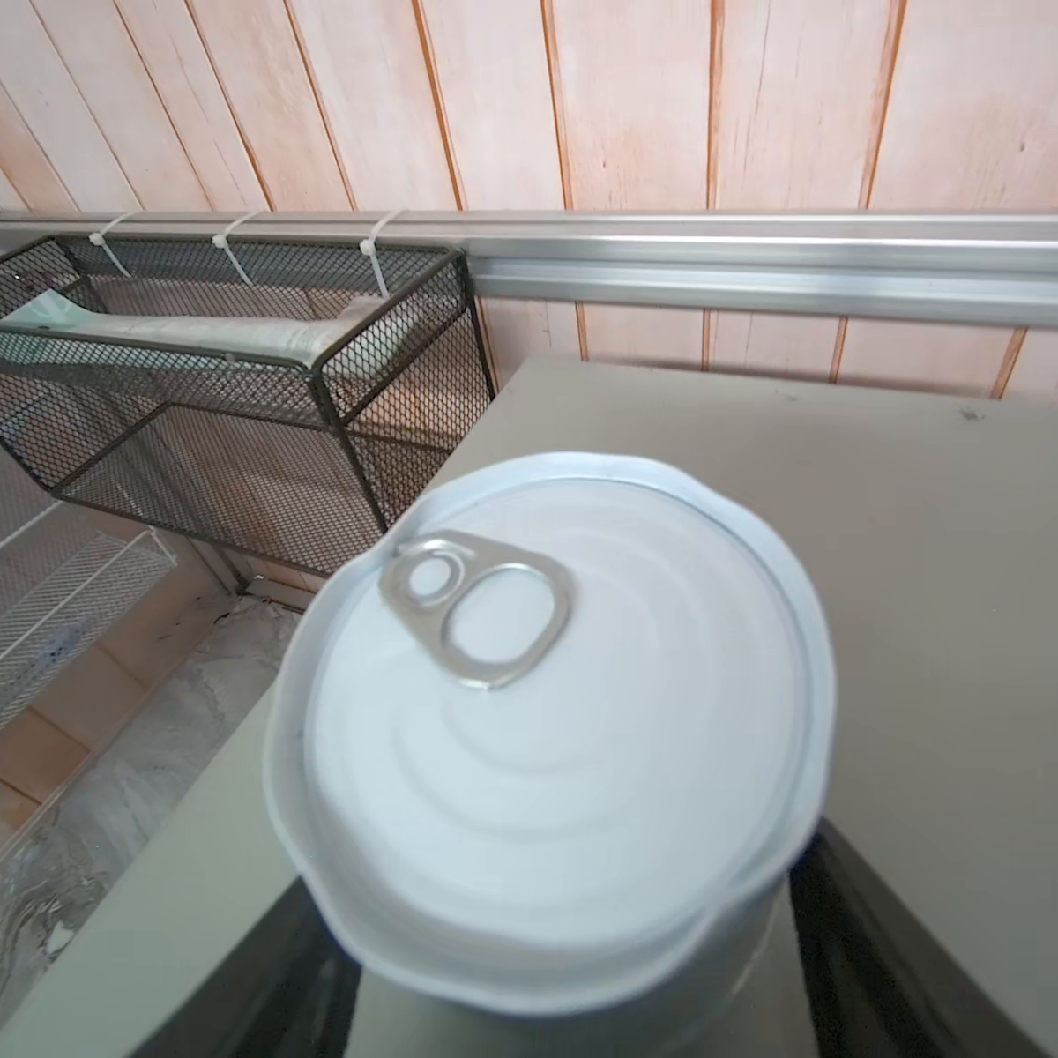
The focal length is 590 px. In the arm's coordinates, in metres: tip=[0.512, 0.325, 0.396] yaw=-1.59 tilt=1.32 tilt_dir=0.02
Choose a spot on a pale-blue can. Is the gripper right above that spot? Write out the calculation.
Pale-blue can: pixel (555, 697)
Where the gripper would land: (565, 857)
Error right in the image: about 0.004 m
Error up in the image: about 0.008 m
Image right, in the arm's axes = (cos(yaw), sin(yaw)) = (cos(-1.59), sin(-1.59)) = (-0.019, -1.000)
Image up, in the arm's axes = (-sin(yaw), cos(yaw)) = (1.000, -0.019)
Move = error right * image right + error up * image up = 0.004 * (-0.019, -1.000) + 0.008 * (1.000, -0.019) = (0.008, -0.004) m
New position = tip + move = (0.512, 0.325) + (0.008, -0.004) = (0.520, 0.321) m
Length of the move = sqrt(0.008^2 + (-0.004)^2) = 0.009 m
Lined up (within 0.02 m)? 0.009 < 0.02, so yes
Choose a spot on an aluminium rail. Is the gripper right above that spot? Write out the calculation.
Aluminium rail: pixel (957, 264)
Where the gripper would land: (565, 857)
Error right in the image: about 0.149 m
Error up in the image: about 0.187 m
Image right, in the arm's axes = (cos(yaw), sin(yaw)) = (cos(-1.59), sin(-1.59)) = (-0.019, -1.000)
Image up, in the arm's axes = (-sin(yaw), cos(yaw)) = (1.000, -0.019)
Move = error right * image right + error up * image up = 0.149 * (-0.019, -1.000) + 0.187 * (1.000, -0.019) = (0.184, -0.153) m
New position = tip + move = (0.512, 0.325) + (0.184, -0.153) = (0.696, 0.172) m
Length of the move = sqrt(0.184^2 + (-0.153)^2) = 0.239 m
Lined up (within 0.02 m)? 0.239 >= 0.02, so no
